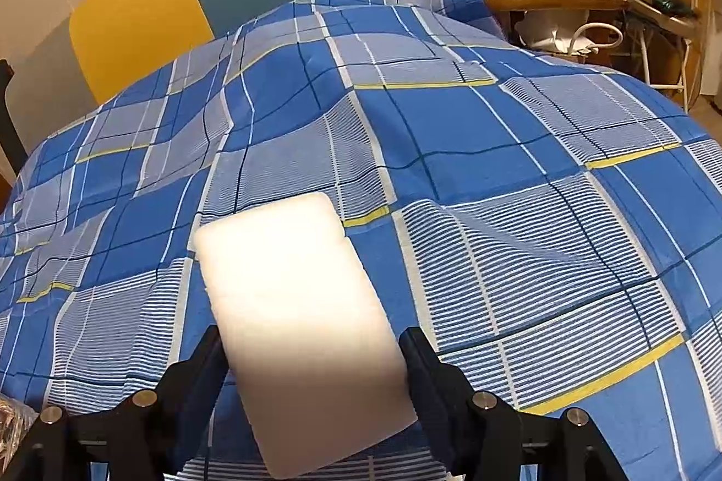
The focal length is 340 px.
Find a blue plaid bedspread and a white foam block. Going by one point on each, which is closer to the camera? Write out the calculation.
Blue plaid bedspread: at (537, 211), depth ≈ 20.0 cm
White foam block: at (314, 355), depth ≈ 10.5 cm
Comparison: 10.5 < 20.0
Answer: white foam block
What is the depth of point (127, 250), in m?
0.317
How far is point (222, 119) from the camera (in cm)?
43.3
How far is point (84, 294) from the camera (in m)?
0.294
